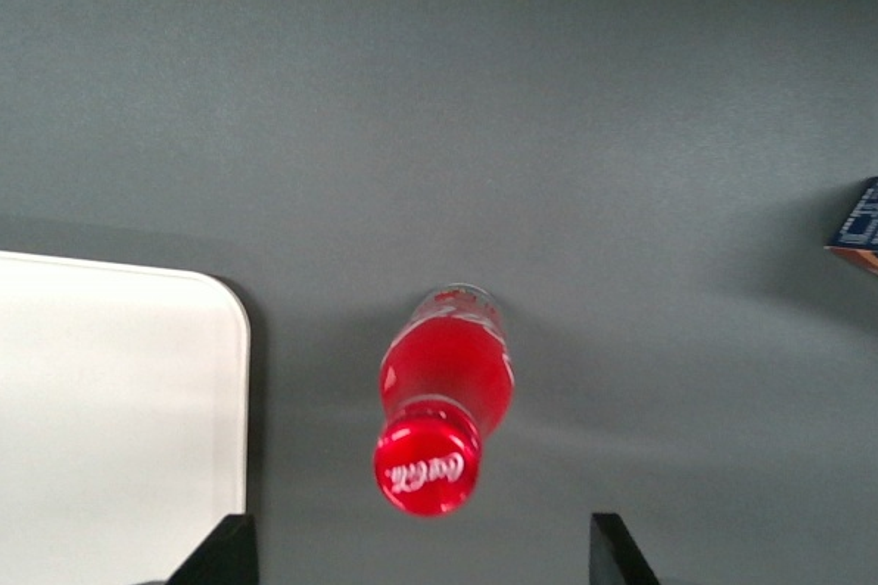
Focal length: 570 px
To be level with the bottle at 444,395, the gripper must still advance 0.5 inches.
Relative to my fingers, the tray at 93,417 is on my left.
The approach depth from the fingertips to the tray at 93,417 is about 7.4 inches.
